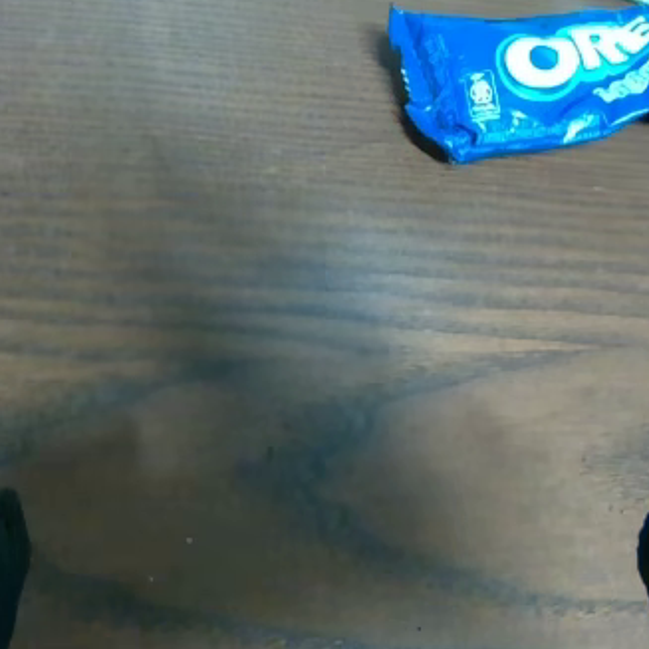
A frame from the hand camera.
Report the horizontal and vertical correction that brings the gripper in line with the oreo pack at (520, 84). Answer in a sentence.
The in-plane displacement between the gripper axis and the oreo pack at (520, 84) amounts to 65 millimetres right and 41 millimetres up.
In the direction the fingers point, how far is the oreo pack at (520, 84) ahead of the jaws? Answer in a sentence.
The approach depth from the fingertips to the oreo pack at (520, 84) is about 155 millimetres.
